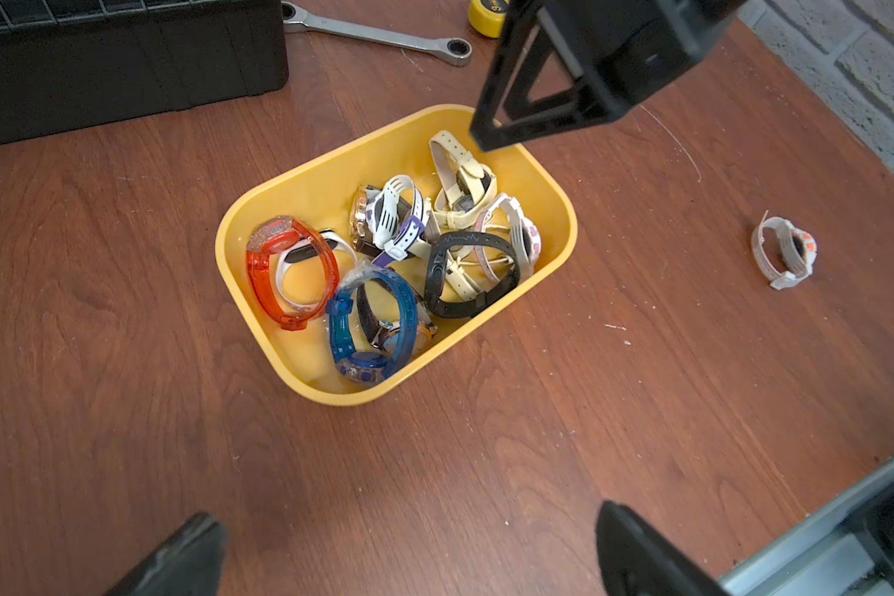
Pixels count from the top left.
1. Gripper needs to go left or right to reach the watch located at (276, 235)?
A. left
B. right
A
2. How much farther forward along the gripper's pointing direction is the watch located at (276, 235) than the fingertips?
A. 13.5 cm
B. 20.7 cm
B
